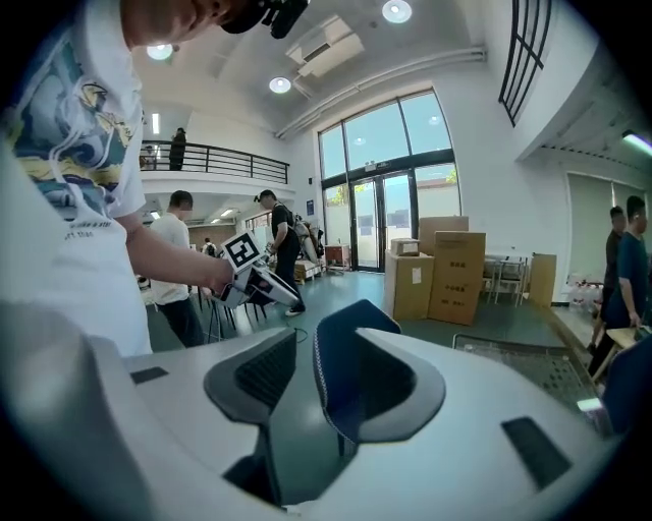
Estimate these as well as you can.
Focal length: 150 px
Which of the point at (273, 282) and the point at (337, 128) is at the greater distance from the camera?
the point at (337, 128)
Give me the depth of the point at (302, 271). (Unit: cm) A rough figure will do. Write numbers in words.
three hundred forty-four centimetres
Based on this photo, what's the distance between the point at (345, 265) and the point at (273, 282)? (Unit: cm) A rough figure will do. Write numbers in words.
three hundred ninety-four centimetres
From the camera, how far is the point at (286, 136)? (Unit: cm) A rough figure will do. Write numbers in words.
four hundred fifty-seven centimetres
Checking: how far is the point at (317, 225) from my camera right now? (Unit: cm) A rough figure will do. Write numbers in words.
four hundred forty-nine centimetres
Camera-to-point at (415, 329) range? (Unit: cm) A rough figure will do. Write numbers in words.
one hundred fifty-three centimetres
Checking: how far is the point at (345, 265) from my camera right now? (Unit: cm) A rough figure will do. Write numbers in words.
four hundred nineteen centimetres
